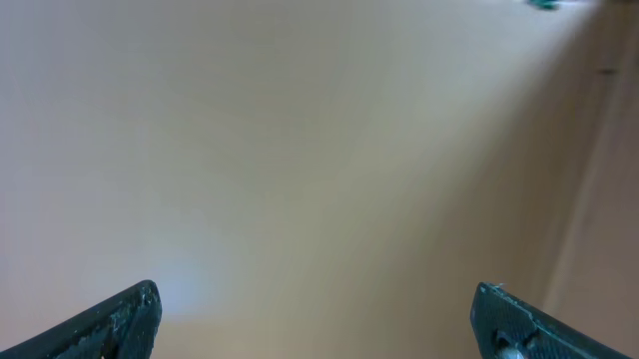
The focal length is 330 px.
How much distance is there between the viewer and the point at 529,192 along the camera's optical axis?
1.847 feet

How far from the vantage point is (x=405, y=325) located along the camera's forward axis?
637 millimetres

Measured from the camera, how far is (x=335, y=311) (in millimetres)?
626

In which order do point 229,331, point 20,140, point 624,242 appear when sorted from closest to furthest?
point 624,242 < point 20,140 < point 229,331

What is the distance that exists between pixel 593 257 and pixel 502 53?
348 mm

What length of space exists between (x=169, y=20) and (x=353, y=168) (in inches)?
14.11

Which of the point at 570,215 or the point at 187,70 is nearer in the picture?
the point at 187,70

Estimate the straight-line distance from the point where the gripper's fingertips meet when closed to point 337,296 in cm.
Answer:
55.7

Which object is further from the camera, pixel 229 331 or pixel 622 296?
pixel 229 331

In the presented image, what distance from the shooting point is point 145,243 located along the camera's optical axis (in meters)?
0.58

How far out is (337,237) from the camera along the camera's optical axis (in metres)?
0.58

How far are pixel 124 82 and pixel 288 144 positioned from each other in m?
0.27

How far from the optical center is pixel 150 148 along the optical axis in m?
0.53

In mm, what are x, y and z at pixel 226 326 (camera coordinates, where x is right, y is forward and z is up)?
(-176, 629, -290)

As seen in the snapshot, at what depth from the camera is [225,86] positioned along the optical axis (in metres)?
0.50

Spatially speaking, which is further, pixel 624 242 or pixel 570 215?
pixel 570 215

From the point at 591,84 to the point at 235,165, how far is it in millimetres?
575

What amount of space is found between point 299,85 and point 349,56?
0.09 m

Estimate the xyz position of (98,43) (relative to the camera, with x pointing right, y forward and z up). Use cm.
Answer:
(-32.4, 47.6, 20.1)

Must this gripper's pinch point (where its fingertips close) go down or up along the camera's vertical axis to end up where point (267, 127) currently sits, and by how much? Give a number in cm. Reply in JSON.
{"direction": "up", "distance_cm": 11.7}

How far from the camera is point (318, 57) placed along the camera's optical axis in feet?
1.60

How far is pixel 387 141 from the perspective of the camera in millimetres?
530

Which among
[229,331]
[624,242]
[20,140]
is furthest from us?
[229,331]

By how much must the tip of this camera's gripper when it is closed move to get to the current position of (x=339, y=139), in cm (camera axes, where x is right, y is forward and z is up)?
(3.8, 43.4, 9.9)

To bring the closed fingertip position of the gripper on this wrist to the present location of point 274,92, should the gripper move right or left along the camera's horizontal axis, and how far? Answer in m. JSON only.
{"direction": "left", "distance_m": 0.066}

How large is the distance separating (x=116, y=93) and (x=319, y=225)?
0.39 m

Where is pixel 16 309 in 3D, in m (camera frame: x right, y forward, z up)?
(-0.566, 0.607, -0.248)
